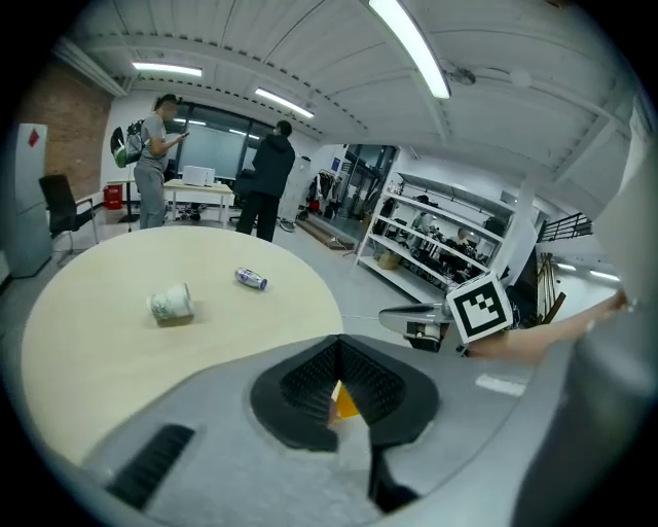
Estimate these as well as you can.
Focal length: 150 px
Operator: how far behind the point at x=265, y=249, depth-wise, is the point at x=214, y=135?
Robot: 6.7 feet
Operator: The point at x=301, y=196 is how far from the camera?
Robot: 14.9 feet
Operator: Give me the direct distance from the point at x=265, y=249 to the point at x=214, y=135.
Robot: 15.4 feet
Operator: How much distance separates the camera from the point at x=263, y=142?
Robot: 4.8 feet
Operator: depth from camera for the point at x=198, y=242
Robot: 1.7 feet
Operator: Camera-to-point at x=457, y=152 range?
Robot: 6.5 feet
